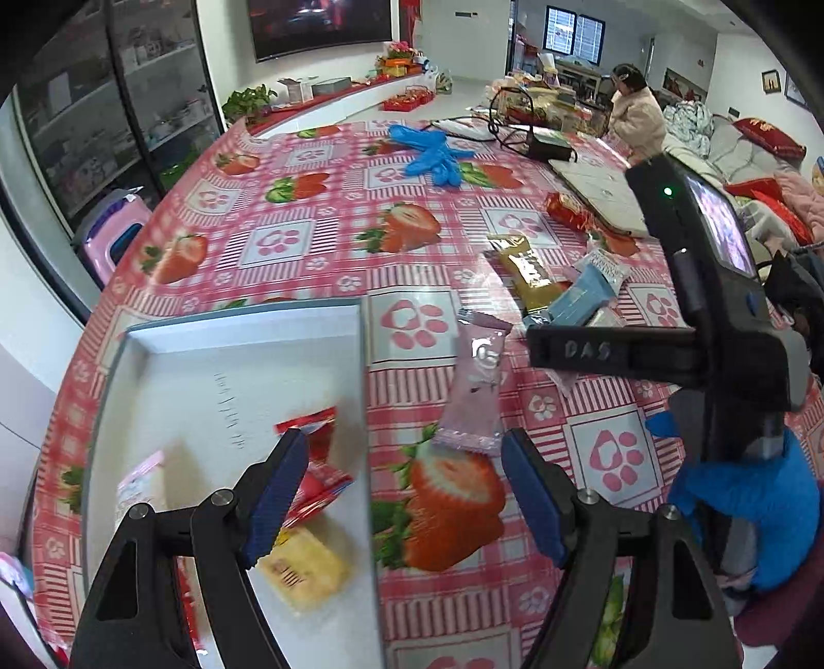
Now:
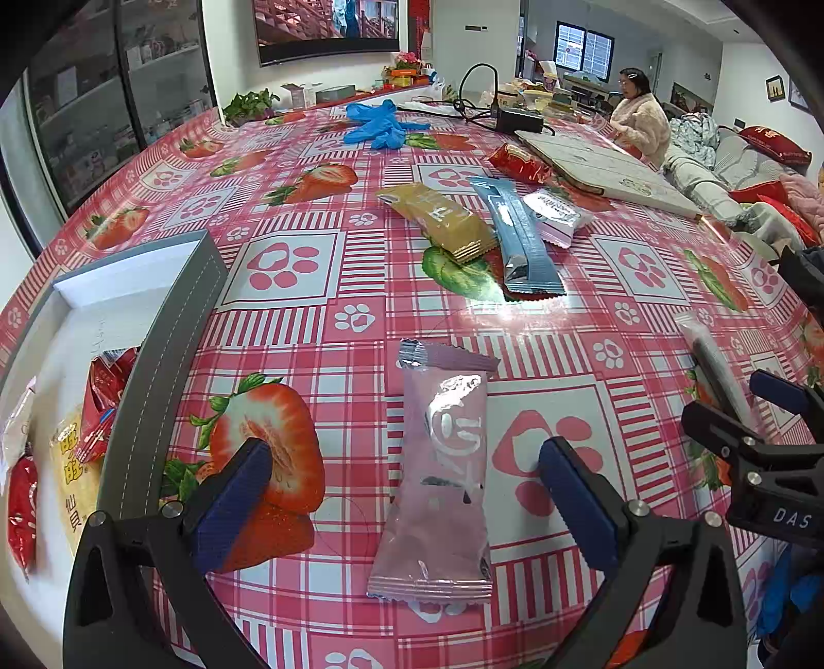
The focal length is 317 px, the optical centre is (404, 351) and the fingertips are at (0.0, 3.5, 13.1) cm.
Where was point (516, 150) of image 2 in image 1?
[568, 202]
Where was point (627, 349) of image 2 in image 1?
[654, 383]
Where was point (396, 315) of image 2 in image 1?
[520, 371]
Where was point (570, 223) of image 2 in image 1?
[616, 280]
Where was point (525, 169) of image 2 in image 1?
[574, 219]
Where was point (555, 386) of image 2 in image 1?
[615, 413]
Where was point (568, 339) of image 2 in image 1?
[620, 380]
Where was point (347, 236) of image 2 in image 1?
[460, 295]
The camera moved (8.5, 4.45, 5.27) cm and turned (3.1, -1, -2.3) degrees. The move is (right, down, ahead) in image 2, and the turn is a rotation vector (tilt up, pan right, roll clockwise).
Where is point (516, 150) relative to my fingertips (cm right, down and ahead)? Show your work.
Match in image 1: (568, 202)
Lens distortion: too large to triangulate
Estimated depth ≈ 22.9 cm
Right of the camera ≈ 10.0 cm
Down from the camera ≈ -18.0 cm
Offset = (right, down, depth) − fingertips = (10.0, -18.0, 22.9) − (0.0, 3.5, 13.1) = (10.0, -21.5, 9.8) cm
Between the fingers? no
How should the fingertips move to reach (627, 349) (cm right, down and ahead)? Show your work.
Match in image 1: (654, 383)
Lens distortion: too large to triangulate
Estimated depth ≈ 13.7 cm
Right of the camera ≈ 11.7 cm
Down from the camera ≈ -0.1 cm
Offset = (right, down, depth) − fingertips = (11.7, -0.1, 13.7) − (0.0, 3.5, 13.1) = (11.7, -3.6, 0.6) cm
Between the fingers? no
